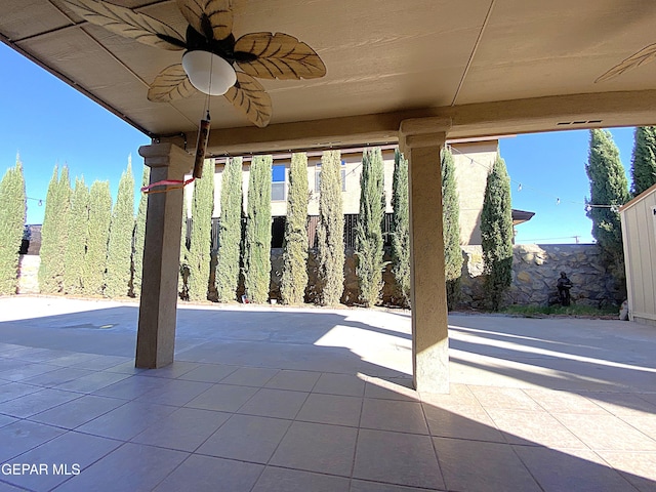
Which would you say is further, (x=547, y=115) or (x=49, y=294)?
(x=49, y=294)

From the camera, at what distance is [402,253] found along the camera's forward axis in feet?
27.0

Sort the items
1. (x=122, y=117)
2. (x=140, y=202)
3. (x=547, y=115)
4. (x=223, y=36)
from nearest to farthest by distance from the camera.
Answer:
(x=223, y=36) < (x=547, y=115) < (x=122, y=117) < (x=140, y=202)

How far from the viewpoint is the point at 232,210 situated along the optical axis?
372 inches

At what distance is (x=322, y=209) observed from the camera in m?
8.93

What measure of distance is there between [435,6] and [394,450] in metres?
2.49

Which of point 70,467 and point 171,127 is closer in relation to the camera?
point 70,467

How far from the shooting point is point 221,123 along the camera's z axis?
2910 mm

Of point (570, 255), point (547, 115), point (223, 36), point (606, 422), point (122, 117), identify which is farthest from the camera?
point (570, 255)

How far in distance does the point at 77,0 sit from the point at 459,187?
32.1 ft

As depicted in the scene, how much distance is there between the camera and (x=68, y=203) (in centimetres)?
1086

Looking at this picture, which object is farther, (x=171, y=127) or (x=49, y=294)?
(x=49, y=294)

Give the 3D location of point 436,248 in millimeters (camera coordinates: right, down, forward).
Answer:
(937, 22, 2439)

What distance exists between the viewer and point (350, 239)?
9633mm

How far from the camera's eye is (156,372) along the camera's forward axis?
2846mm

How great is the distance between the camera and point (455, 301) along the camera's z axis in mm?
7773

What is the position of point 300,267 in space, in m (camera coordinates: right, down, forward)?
(-0.86, 0.67, 8.91)

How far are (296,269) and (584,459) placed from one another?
7729 millimetres

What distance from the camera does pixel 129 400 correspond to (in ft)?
7.38

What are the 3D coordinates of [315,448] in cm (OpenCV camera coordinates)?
(-7, 118, 165)

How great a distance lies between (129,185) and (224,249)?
498 centimetres

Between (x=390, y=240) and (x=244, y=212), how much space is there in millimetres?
5089

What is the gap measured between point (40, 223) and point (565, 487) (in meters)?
19.6
